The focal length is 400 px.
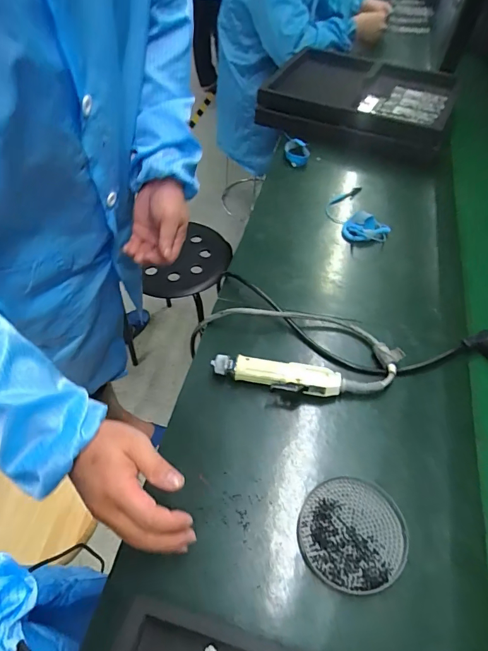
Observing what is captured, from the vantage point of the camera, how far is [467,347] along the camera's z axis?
578 mm

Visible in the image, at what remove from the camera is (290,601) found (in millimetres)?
407

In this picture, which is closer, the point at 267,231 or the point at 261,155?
the point at 267,231

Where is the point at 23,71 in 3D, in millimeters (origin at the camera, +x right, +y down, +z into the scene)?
(-196, -226, 359)

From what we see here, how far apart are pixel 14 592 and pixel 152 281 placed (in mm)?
912

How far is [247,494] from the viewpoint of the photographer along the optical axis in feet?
1.555

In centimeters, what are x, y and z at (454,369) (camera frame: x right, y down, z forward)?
(30.2, 6.2, 57.2)

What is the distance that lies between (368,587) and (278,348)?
1.021 ft

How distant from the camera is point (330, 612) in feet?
1.312

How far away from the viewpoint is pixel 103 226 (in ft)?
1.998

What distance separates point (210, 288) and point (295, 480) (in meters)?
0.684

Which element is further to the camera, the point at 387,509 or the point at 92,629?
the point at 387,509

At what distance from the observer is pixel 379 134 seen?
0.858 metres

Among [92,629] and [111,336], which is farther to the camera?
[111,336]

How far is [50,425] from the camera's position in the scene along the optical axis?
37.7cm

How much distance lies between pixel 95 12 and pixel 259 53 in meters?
0.909

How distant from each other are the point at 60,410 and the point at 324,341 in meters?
0.367

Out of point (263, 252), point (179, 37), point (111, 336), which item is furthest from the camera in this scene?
point (111, 336)

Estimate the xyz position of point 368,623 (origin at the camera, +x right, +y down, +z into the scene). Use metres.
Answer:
(0.124, 0.295, 0.395)

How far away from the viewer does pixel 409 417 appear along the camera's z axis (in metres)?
0.532

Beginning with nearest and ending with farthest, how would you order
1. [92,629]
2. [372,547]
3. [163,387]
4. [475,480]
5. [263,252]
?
[92,629], [372,547], [475,480], [263,252], [163,387]

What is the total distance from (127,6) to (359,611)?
2.519 feet

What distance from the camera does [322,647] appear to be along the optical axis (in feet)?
1.250
